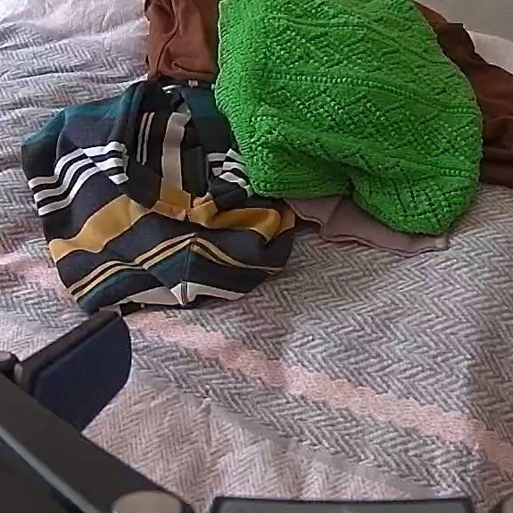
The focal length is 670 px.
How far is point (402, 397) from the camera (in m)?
0.47
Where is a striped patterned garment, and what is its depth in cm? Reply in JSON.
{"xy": [146, 208], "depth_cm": 55.2}
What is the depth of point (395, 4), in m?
0.75
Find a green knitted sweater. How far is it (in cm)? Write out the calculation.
Pixel: (340, 91)
Endpoints: (218, 77), (481, 128)
Size in pixels = √((481 − 218)² + (128 − 77)²) = 268 px
True size ≈ 26.3 cm
Distance from the camera = focal length × true size / size in pixels = 670 × 26.3 / 268 = 65.8 cm
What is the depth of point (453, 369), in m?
0.49
